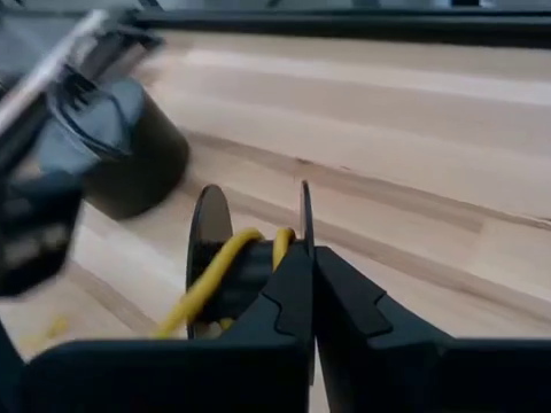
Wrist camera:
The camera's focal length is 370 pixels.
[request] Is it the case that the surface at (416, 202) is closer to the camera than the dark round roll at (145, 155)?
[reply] Yes
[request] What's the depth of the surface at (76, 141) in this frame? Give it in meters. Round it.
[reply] Around 0.28 m
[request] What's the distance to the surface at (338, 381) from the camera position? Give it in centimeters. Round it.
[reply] Around 8 cm
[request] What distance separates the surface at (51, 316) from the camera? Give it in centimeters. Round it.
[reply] Around 31 cm
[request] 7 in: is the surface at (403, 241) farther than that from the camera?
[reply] Yes
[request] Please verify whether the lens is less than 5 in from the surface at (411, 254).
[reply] No
